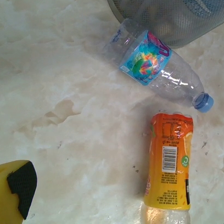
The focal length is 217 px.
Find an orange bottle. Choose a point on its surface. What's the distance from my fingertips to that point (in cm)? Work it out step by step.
Where the fingertips would meet: pixel (142, 172), depth ~ 9.4 cm
Orange bottle: pixel (169, 163), depth ~ 28.3 cm
Ahead = object depth - fingertip depth = 28.3 - 9.4 = 18.9 cm
Right of the fingertips ~ 3.7 cm
Down from the fingertips ~ 5.7 cm
Straight-line distance = sqrt(ahead**2 + right**2 + down**2) = sqrt(18.9**2 + 3.7**2 + 5.7**2) = 20.1 cm
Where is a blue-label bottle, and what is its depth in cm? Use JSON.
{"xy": [152, 62], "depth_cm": 30.0}
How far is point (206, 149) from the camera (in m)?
0.386
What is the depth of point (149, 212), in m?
0.273
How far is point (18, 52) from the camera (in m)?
0.289
